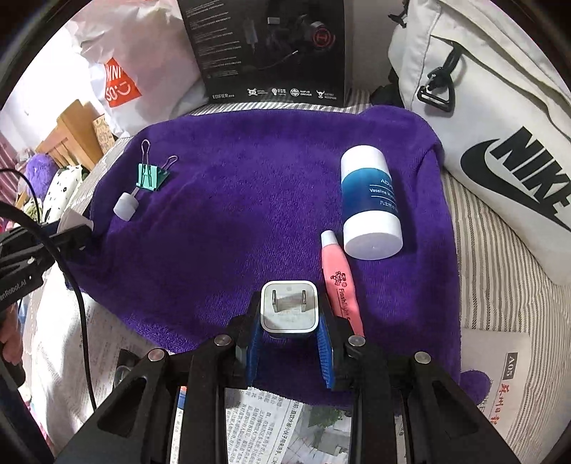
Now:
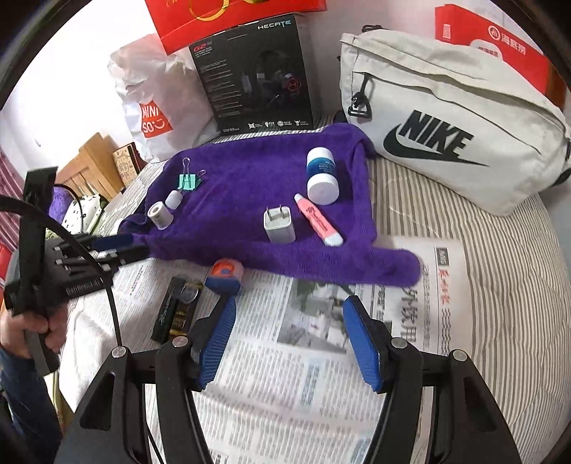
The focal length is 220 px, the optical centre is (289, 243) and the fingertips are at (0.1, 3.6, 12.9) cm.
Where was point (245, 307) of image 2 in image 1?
[227, 428]
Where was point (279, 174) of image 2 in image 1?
[290, 179]
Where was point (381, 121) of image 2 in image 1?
[467, 124]
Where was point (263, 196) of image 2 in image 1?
[263, 216]
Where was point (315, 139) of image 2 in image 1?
[352, 126]
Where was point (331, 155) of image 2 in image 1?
[385, 164]
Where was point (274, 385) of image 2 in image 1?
out of view
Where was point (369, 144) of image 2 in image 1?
[440, 152]
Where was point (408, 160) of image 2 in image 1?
[490, 193]
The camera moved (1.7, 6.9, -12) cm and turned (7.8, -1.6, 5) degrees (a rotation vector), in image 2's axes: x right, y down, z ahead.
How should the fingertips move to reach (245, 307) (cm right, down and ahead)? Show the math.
In image 1: (227, 428)
Lens distortion: too large to triangulate
Depth by eye ~ 20.1 cm
Right of the camera ~ -4.2 cm
Down from the camera ~ 6.2 cm
Offset = (right, down, depth) - fingertips = (-4.2, 6.2, 20.1) - (0.1, 3.6, 12.9) = (-4.3, 2.6, 7.2) cm
Between the fingers? no
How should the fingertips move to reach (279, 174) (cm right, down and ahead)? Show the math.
In image 1: (290, 179)
Lens distortion: small
Without the rotation = (290, 179) rotated by (-7.8, 1.6, -5) degrees = (292, 210)
Shift in y = 210 - 174 = 36 px
Pixels from centre = 210 - 243 = -33 px
Depth = (focal length * move down - pixels from centre * move ahead) / shift = (220 * 6.9 - (-33) * (-12)) / 36 = (1518 - 396) / 36 = 1122 / 36 = 31.2 cm
Right of the camera ~ -1.5 cm
Down from the camera ~ -10.0 cm
Offset = (right, down, depth) - fingertips = (-1.5, -10.0, 31.2) - (0.1, 3.6, 12.9) = (-1.6, -13.6, 18.3) cm
Between the fingers? no
